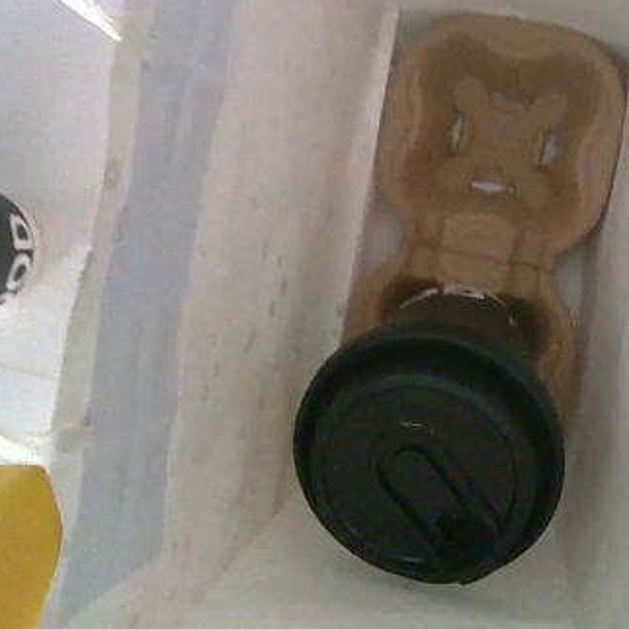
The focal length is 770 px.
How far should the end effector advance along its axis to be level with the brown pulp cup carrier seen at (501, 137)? In the gripper's forward direction, the gap from the tips to the brown pulp cup carrier seen at (501, 137) measures 0.292m.
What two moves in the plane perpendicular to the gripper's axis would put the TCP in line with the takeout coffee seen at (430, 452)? The alignment correction needed for the takeout coffee seen at (430, 452) in the gripper's own frame is 0.004m right and 0.094m down.
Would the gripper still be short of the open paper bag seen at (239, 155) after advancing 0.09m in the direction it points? Yes.
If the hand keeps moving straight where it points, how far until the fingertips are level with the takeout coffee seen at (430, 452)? The gripper's remaining advance to be level with the takeout coffee seen at (430, 452) is 0.111m.
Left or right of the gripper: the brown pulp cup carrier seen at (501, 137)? The brown pulp cup carrier seen at (501, 137) is positioned to the gripper's right.
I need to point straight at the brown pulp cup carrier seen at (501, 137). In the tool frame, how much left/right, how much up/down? The in-plane displacement from the gripper axis to the brown pulp cup carrier seen at (501, 137) amounts to 0.041m right and 0.057m down.
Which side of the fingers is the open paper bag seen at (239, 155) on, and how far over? The lateral offset of the open paper bag seen at (239, 155) from the gripper fingertips is 0.047m left.
